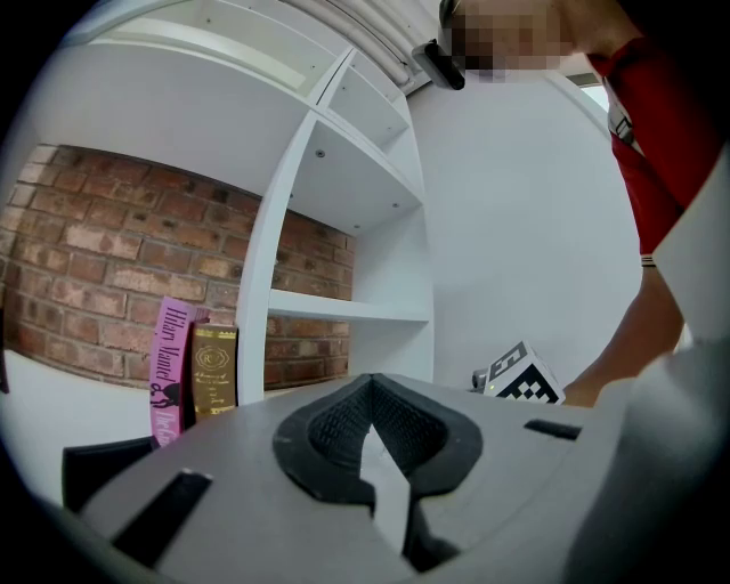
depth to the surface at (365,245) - 46.1 cm.
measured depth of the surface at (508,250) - 48.4 cm.
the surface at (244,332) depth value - 10.9 cm.
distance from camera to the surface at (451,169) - 66.9 cm.
